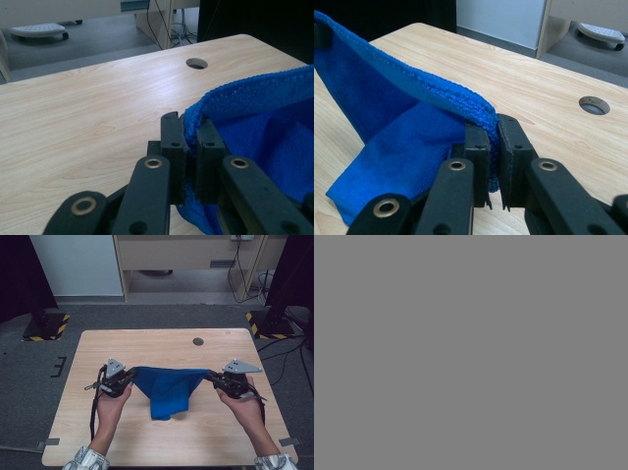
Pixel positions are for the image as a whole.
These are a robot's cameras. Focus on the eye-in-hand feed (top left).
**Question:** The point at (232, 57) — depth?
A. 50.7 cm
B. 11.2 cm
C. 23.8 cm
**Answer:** A

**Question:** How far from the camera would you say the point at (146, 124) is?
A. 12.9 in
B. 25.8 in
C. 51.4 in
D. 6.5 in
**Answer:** A

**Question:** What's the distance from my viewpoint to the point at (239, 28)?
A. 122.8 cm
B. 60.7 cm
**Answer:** A

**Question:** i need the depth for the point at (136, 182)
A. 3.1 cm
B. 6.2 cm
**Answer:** B

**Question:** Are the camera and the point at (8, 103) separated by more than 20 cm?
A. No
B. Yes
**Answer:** B

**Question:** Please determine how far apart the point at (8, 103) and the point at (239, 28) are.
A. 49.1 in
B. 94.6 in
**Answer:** A

